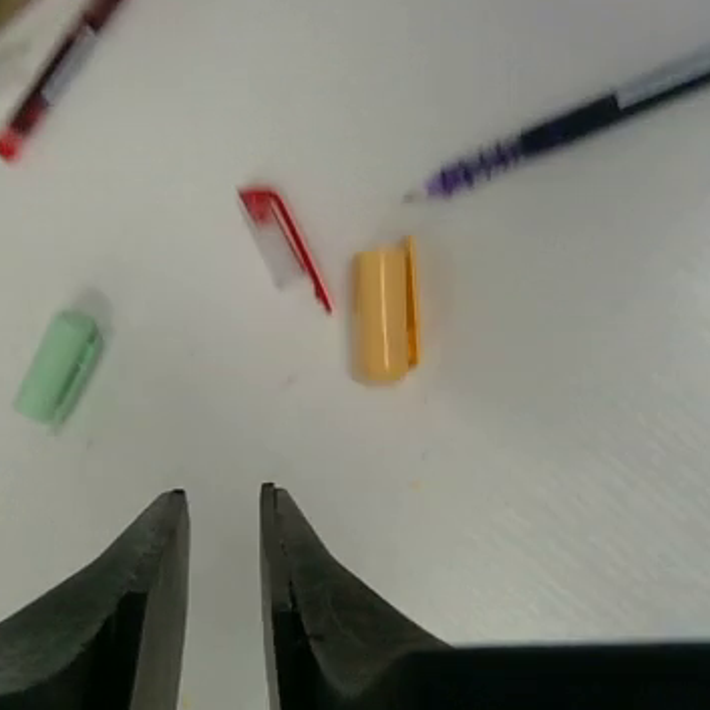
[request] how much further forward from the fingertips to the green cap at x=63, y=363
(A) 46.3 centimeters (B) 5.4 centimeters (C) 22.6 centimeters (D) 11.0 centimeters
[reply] (D)
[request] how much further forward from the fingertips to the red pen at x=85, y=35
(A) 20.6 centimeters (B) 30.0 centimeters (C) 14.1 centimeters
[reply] (A)
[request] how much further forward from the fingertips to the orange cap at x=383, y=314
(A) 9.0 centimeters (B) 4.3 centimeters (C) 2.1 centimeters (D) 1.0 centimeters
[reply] (A)
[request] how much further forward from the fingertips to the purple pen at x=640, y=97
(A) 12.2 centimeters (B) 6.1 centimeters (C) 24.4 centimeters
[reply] (A)
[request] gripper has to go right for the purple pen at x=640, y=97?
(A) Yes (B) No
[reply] (A)
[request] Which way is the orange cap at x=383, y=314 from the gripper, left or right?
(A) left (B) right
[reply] (B)
